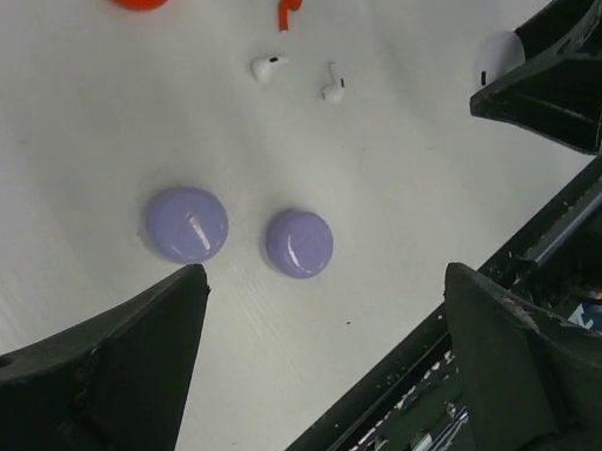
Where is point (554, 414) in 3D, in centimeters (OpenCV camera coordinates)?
(4.1, 3.1, 7.3)

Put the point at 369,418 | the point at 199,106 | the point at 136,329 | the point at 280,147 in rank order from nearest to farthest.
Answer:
the point at 136,329, the point at 199,106, the point at 280,147, the point at 369,418

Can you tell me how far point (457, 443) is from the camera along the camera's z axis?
422 millimetres

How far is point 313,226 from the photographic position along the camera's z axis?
331 millimetres

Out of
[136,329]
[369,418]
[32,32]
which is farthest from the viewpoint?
[369,418]

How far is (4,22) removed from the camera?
0.844 ft

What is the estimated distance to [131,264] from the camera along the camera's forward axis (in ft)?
0.954

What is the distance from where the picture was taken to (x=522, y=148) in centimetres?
47.1

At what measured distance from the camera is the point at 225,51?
0.316 meters

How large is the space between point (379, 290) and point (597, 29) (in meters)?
0.250

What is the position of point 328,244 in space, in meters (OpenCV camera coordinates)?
(0.021, 0.014, 0.336)

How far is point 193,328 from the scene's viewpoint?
0.435 ft

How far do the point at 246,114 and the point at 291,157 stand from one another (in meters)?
0.045

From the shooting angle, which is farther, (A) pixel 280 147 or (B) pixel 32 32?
(A) pixel 280 147

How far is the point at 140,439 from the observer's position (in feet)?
0.317

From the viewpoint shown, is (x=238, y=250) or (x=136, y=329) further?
(x=238, y=250)

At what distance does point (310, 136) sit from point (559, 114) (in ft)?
0.567

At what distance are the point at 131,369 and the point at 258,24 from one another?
11.51 inches

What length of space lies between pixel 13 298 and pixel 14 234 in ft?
0.117

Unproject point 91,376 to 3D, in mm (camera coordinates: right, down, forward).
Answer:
(-34, 25, 77)

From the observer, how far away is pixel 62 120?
0.890 ft

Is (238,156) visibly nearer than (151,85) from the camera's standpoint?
No

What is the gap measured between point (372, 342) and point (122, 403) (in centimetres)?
31.4
